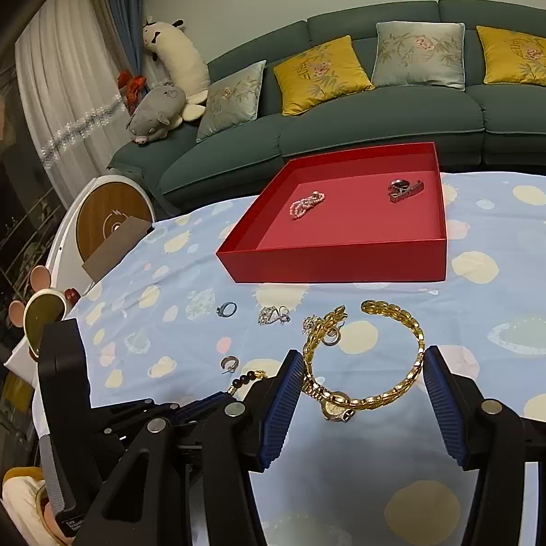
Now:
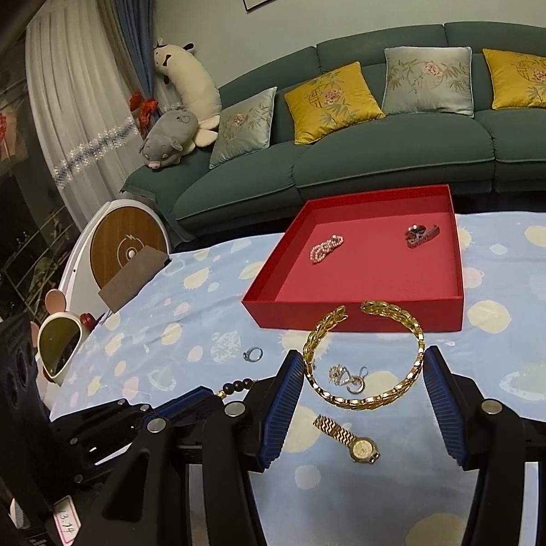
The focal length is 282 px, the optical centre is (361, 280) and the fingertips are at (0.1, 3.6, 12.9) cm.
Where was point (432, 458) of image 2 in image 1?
[412, 417]
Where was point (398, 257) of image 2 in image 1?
[380, 210]
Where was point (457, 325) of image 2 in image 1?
[440, 273]
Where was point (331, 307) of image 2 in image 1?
[309, 255]
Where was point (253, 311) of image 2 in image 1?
[228, 265]
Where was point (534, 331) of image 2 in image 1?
[524, 283]
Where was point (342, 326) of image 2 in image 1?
[320, 277]
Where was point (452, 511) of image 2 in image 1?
[435, 477]
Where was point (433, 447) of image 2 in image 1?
[414, 406]
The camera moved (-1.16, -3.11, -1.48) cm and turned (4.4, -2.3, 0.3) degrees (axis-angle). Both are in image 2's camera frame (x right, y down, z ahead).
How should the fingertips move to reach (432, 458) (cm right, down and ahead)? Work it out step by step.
Same point in image 1: (412, 417)
Lens distortion: too large to triangulate
Estimated depth ≈ 18.1 cm
Right of the camera ≈ 5.5 cm
Down from the camera ≈ 13.8 cm
From the fingertips = (right, down, depth) - fingertips = (5.5, 13.8, 18.1) - (0.1, 3.6, 12.9) = (5.4, 10.2, 5.2) cm
Between the fingers? no
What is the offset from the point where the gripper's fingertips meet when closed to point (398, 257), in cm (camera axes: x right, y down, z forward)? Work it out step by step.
Same point in image 1: (380, 210)
Lens distortion: small
Corrected for the turn = (380, 210) rotated by (-4.4, 2.3, -0.3) degrees = (391, 232)
Shift in y = 232 - 257 = -25 px
Pixels from centre = 232 - 280 = -48 px
Depth = (focal length · move down - pixels from centre · move ahead) / shift = (282 · (-3.11) - (-48) · (-1.48)) / (-25) = (-877.02 - 71.04) / (-25) = -948.06 / (-25) = 37.9 cm
Right of the camera = (x - centre x) · depth / focal length = (398 - 361) · 37.9 / 282 = 5.0 cm
Down from the camera = (y - centre y) · depth / focal length = (257 - 280) · 37.9 / 282 = -3.1 cm
From the fingertips = (right, down, depth) - fingertips = (5.0, -3.1, 37.9) - (0.1, 3.6, 12.9) = (4.9, -6.7, 25.0) cm
Between the fingers? no
